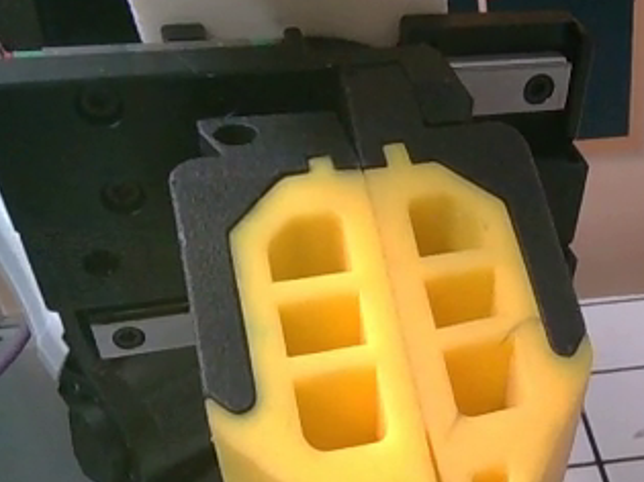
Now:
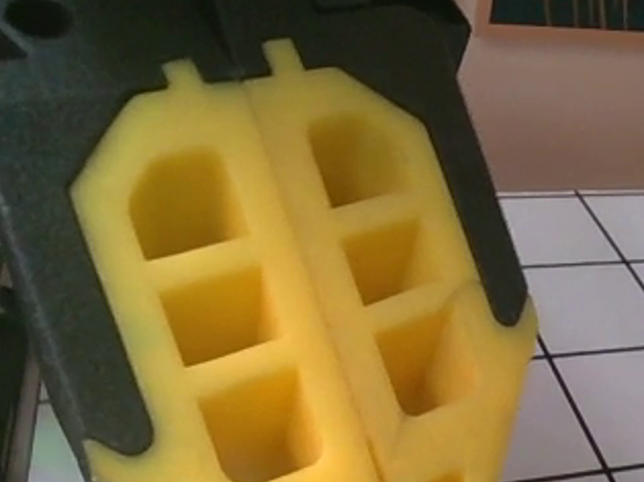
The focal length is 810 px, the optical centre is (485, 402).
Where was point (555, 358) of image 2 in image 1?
out of view
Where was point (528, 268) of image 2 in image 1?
out of view
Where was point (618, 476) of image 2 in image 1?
out of view
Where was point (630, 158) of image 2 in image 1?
out of view
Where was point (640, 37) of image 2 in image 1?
out of view
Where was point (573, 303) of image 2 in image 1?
out of view
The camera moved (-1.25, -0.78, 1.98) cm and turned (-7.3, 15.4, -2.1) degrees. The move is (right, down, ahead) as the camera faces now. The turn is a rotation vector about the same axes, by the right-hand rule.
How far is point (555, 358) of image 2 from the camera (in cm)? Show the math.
Match in image 1: out of view, so can't triangulate
Depth ≈ 52.4 cm
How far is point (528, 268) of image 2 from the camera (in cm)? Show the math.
Match in image 1: out of view, so can't triangulate
Depth ≈ 59.6 cm
